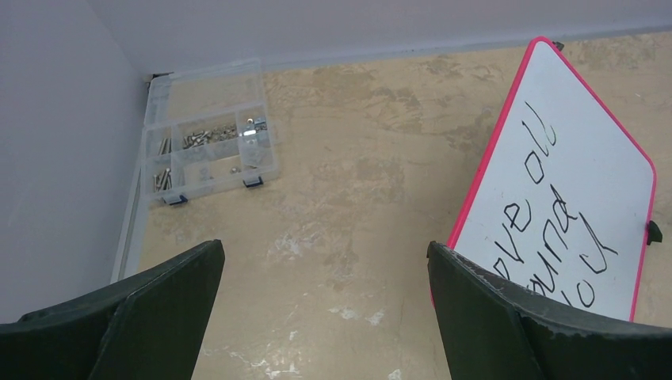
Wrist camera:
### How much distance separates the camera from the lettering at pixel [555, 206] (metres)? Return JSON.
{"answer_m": 0.359}

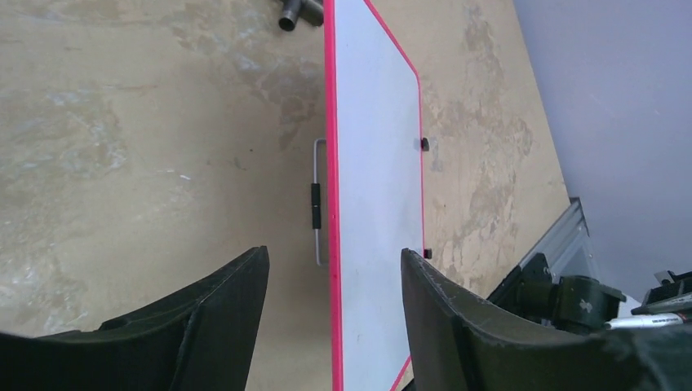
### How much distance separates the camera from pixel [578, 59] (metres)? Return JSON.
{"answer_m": 0.655}

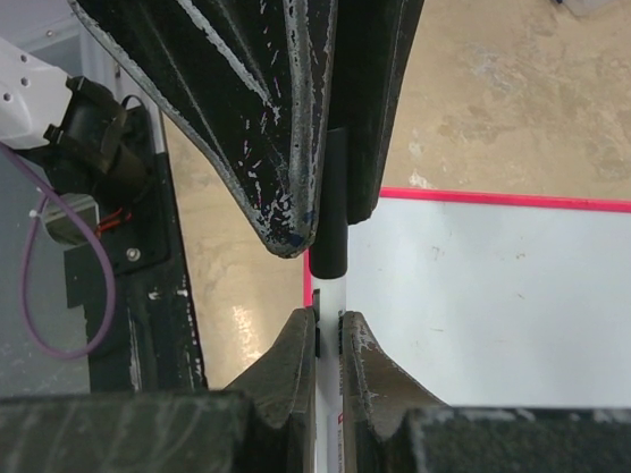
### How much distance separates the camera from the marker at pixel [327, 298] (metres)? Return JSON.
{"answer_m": 0.138}

